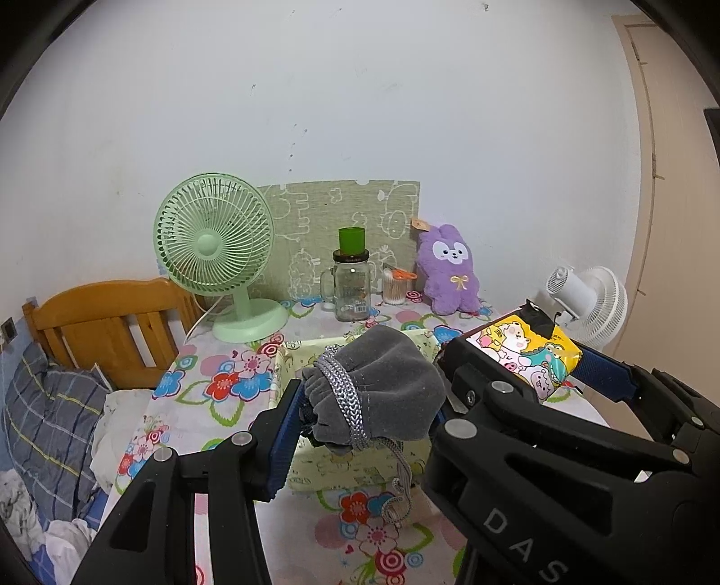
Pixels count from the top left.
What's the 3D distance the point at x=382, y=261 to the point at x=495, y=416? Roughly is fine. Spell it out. sixty-three centimetres
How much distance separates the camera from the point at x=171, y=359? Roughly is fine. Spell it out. sixty-six centimetres
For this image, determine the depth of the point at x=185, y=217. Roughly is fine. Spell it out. thirty-five centimetres
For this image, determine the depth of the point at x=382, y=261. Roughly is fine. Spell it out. sixty-eight centimetres
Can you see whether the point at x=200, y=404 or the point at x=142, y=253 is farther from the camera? the point at x=142, y=253
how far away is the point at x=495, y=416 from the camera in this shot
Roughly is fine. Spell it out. seven centimetres
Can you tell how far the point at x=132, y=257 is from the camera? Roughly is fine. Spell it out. fifty-four centimetres
